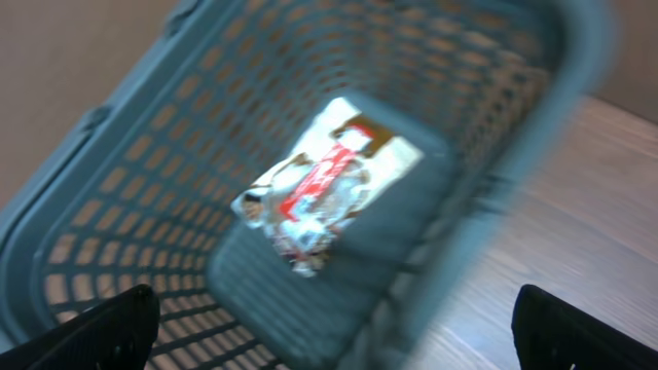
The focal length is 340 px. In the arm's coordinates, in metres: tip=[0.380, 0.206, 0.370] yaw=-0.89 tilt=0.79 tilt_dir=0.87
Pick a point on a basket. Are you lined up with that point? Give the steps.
Basket: at (469, 71)
Going straight down, the gripper lands at: (378, 297)
Gap right in the picture ≈ 0.102 m
Gap up in the picture ≈ 0.212 m
Picture right, in the arm's axes = (cos(yaw), sin(yaw)) = (cos(-0.89), sin(-0.89)) = (0.629, -0.777)
Picture up, in the arm's axes = (-sin(yaw), cos(yaw)) = (0.777, 0.629)
Move = gap right × picture right + gap up × picture up = 0.102 × (0.629, -0.777) + 0.212 × (0.777, 0.629) = (0.229, 0.054) m
Goal = tip + move = (0.380, 0.206) + (0.229, 0.054) = (0.609, 0.260) m
Length of the move = √(0.229² + 0.054²) = 0.235 m
Lined up (within 0.02 m)? 0.235 ≥ 0.02, so no
